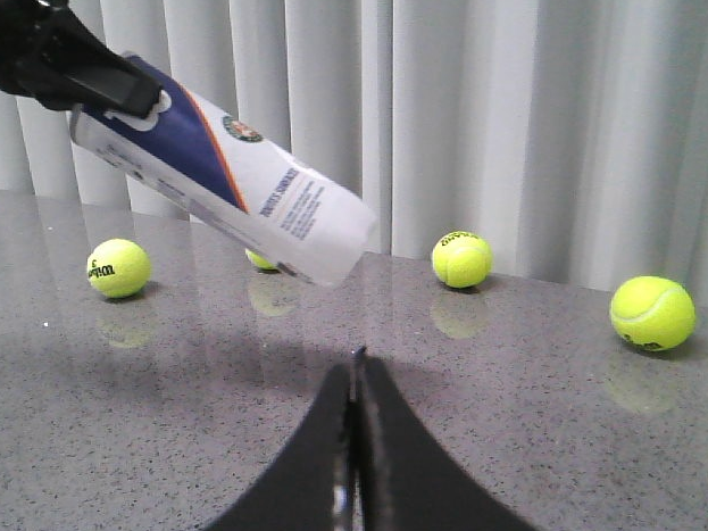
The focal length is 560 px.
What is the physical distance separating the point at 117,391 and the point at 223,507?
175 millimetres

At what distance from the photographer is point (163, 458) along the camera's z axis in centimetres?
39.2

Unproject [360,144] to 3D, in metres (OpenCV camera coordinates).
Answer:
(0.009, -0.165, 0.763)

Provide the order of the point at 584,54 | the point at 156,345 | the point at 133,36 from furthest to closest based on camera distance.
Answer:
the point at 133,36 > the point at 584,54 > the point at 156,345

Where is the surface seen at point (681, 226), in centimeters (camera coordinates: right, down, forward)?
(35.8, -4.3, 62.3)

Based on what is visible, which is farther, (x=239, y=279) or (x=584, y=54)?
(x=239, y=279)

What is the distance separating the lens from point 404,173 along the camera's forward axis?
724 millimetres

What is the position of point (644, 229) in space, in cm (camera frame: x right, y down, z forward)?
(32.0, -4.0, 62.5)

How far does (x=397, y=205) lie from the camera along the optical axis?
746 millimetres

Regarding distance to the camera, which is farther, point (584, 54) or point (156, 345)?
point (584, 54)

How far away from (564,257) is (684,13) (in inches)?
11.32

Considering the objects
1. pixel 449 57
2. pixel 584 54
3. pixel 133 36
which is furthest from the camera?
pixel 133 36

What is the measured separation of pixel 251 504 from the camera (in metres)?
0.07

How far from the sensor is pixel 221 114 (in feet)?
1.23

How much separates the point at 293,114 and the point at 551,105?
333 mm

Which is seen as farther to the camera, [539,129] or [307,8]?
[307,8]

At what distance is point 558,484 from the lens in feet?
1.19

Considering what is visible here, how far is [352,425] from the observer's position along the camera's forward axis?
0.292ft

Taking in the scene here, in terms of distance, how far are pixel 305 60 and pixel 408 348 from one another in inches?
16.40

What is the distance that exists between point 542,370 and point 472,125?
1.078ft

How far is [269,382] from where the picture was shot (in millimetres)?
479

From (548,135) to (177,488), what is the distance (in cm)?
52.2

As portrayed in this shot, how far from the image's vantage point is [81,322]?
59.6 centimetres
